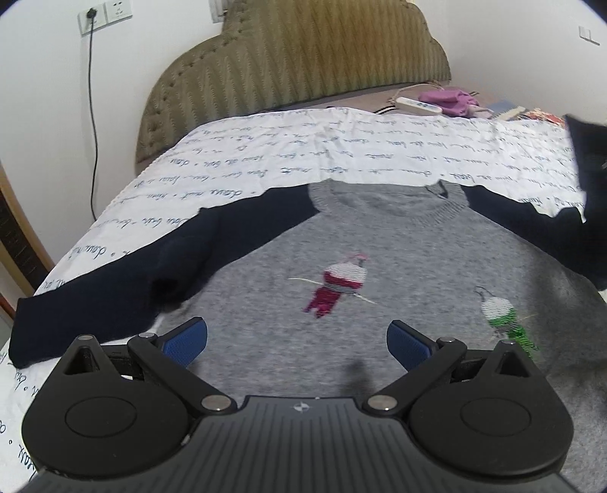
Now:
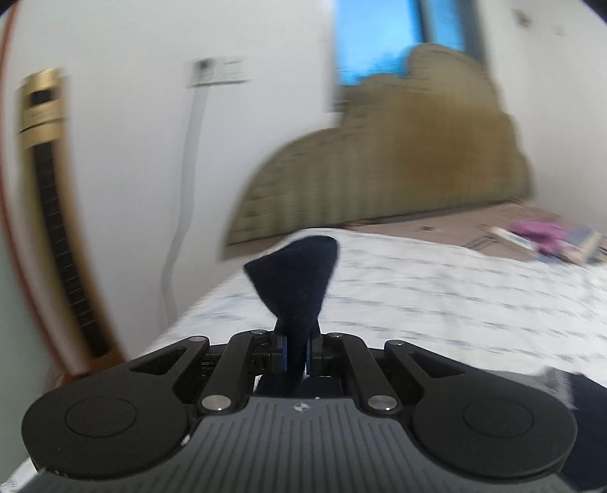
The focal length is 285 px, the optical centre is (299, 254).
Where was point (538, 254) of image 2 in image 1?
[442, 115]
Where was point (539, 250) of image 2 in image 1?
[444, 113]
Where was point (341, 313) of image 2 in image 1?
[225, 169]
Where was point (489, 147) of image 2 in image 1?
[392, 33]
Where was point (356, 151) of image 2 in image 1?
[245, 50]
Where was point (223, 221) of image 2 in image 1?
[131, 141]
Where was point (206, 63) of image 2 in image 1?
[94, 12]
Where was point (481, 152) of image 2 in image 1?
[382, 37]
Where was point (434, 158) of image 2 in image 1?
[329, 46]
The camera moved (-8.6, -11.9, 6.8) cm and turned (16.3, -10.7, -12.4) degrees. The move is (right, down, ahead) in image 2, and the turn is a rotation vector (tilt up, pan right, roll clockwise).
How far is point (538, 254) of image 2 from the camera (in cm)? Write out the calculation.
Match in image 1: (442, 115)
Lens distortion: too large to triangulate
Depth ≈ 71.8 cm
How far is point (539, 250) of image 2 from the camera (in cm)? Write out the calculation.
Match in image 1: (444, 113)
Lens distortion: too large to triangulate
Depth ≈ 72.6 cm
